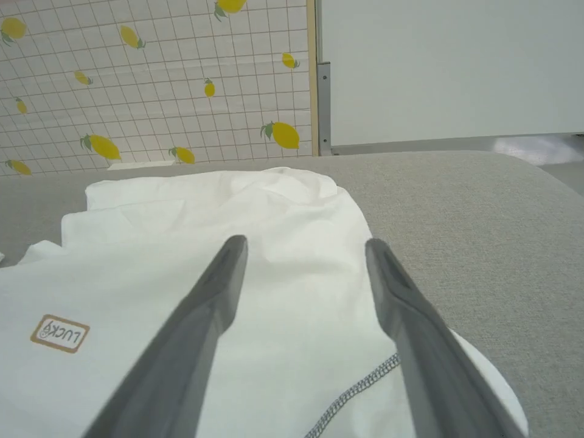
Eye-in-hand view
[request] Checking: how far is the spot at 208,302 from my camera right now?
[reply] ~7.7 cm
[request] Find the depth of the spot at 330,30.
[reply] ~86.4 cm
[request] how far is it the spot at 443,246 to the spot at 510,38
[reply] ~97.0 cm
[request] Give me the range from the camera to the spot at 479,243.
[reply] ~28.3 cm
[request] What's the range from the camera to the spot at 121,151?
[reply] ~96.9 cm
[request] What's the depth of the spot at 443,246 in this frame?
[reply] ~27.8 cm
[request] I'd like the distance from the camera to the spot at 510,38.
[reply] ~86.8 cm
